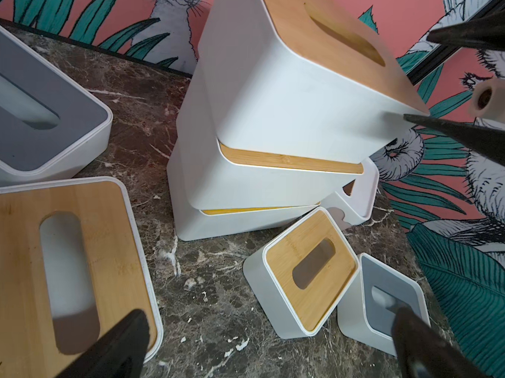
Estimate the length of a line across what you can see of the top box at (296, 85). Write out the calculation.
Actual size: about 20.8 cm
Endpoints: (207, 21), (381, 146)
Size in pixels = sqrt((381 - 207)^2 + (146 - 21)^2) = 214 px
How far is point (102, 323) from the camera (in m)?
0.22
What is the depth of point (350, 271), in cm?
42.0
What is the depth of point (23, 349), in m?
0.19
